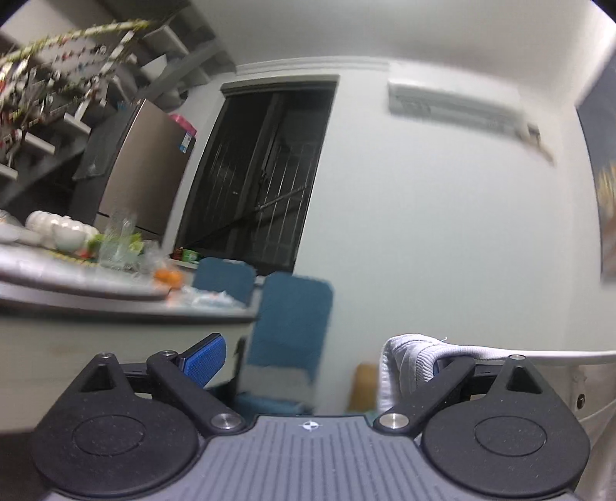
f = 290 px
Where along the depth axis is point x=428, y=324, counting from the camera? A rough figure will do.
~51 in
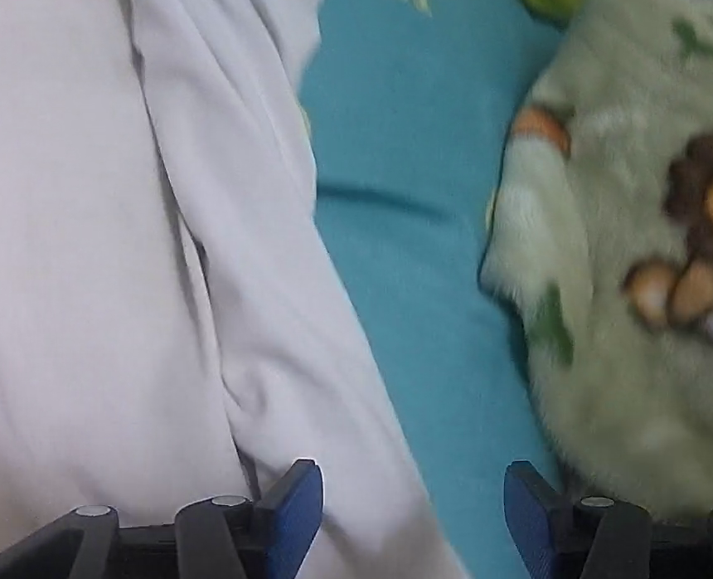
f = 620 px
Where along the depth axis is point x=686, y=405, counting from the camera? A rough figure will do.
~13 in
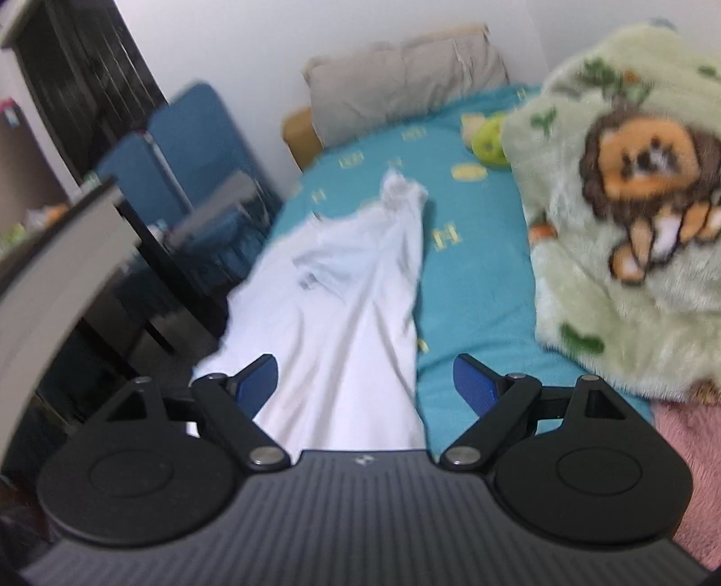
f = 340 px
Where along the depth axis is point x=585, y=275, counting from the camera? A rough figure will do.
~11 in
